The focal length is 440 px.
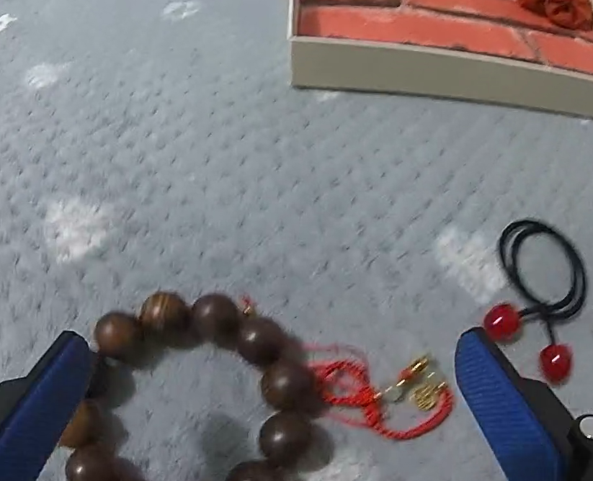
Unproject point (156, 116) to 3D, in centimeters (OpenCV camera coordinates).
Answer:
(-8.1, -7.2, 24.4)

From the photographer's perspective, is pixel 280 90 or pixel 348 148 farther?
pixel 280 90

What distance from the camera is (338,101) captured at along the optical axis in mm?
261

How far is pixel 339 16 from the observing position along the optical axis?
1.070ft

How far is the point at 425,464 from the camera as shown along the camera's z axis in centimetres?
14.3

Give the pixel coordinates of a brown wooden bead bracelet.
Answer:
(192, 418)

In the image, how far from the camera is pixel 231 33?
1.005ft

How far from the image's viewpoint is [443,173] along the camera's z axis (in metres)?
0.228

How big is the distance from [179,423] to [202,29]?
280mm

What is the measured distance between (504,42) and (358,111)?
17.5cm

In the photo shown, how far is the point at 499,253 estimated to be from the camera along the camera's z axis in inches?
7.68

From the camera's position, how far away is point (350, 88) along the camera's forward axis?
0.874 feet

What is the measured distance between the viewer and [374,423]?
0.498 feet

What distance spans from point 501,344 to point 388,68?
171 mm

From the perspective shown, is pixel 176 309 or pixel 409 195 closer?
pixel 176 309

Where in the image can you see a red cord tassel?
[372, 397]

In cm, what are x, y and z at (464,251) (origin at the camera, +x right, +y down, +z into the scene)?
(7.8, 0.6, 19.8)

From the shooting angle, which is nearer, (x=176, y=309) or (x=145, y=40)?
(x=176, y=309)

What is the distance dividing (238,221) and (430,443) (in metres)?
0.126
